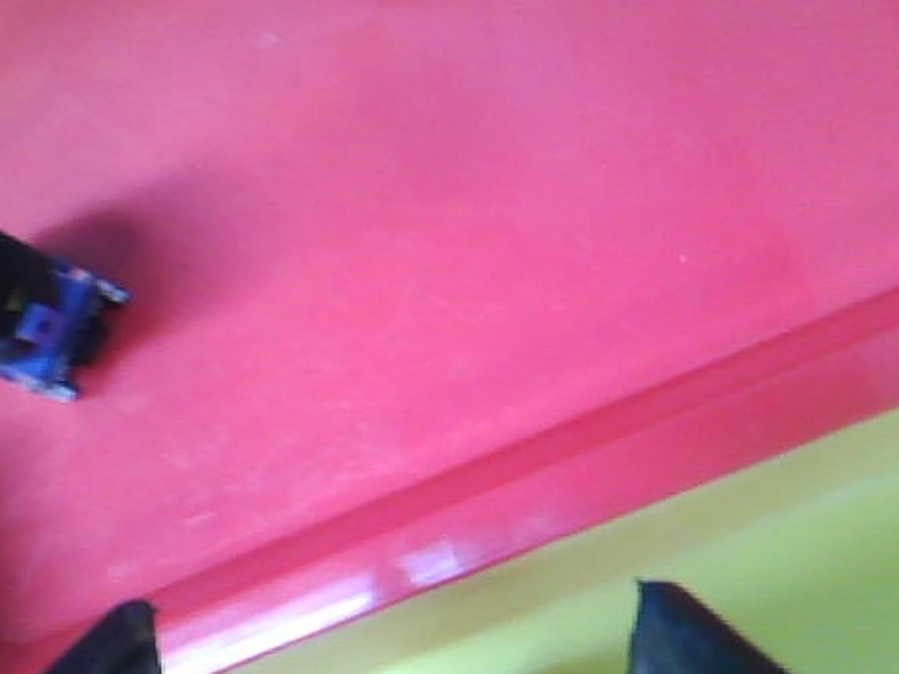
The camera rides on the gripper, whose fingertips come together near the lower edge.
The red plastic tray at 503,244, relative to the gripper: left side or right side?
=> Right.
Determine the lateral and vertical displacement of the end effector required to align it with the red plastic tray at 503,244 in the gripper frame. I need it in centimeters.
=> 2.2 centimeters to the right, then 2.6 centimeters up.
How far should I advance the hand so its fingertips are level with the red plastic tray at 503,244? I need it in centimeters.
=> 12.1 centimeters.
